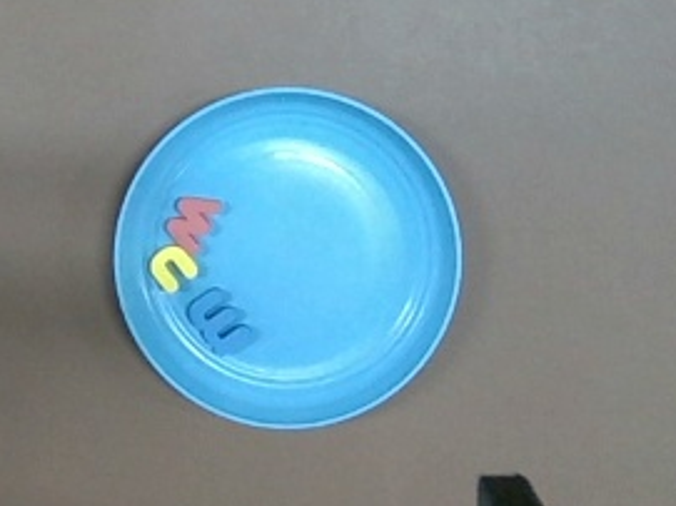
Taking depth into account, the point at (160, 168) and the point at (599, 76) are 0.261 metres apart.
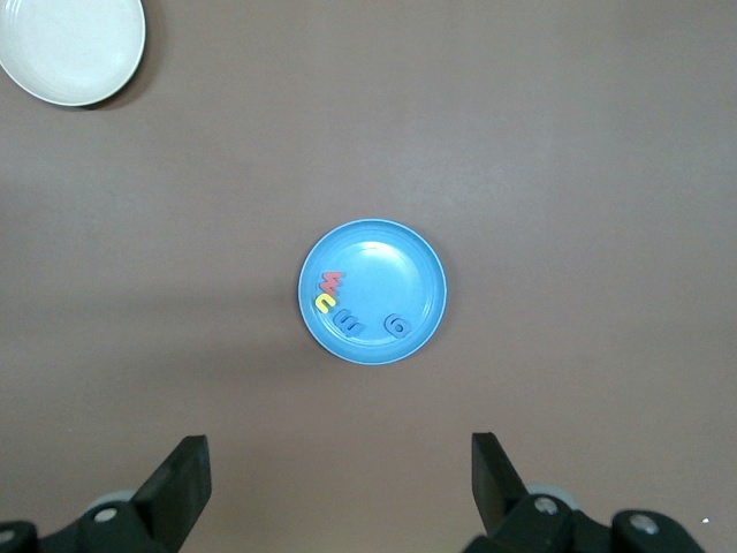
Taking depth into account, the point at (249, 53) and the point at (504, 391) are 0.580 metres apart.
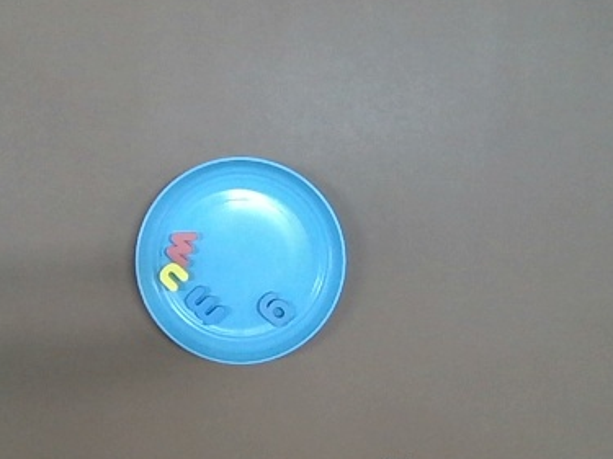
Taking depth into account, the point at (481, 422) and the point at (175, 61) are 0.469 metres apart.
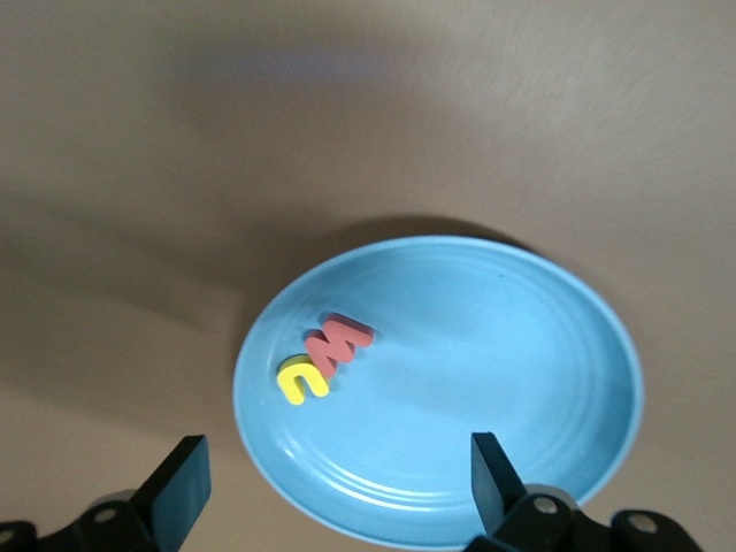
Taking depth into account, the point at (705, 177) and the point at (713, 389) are 0.116 metres apart.
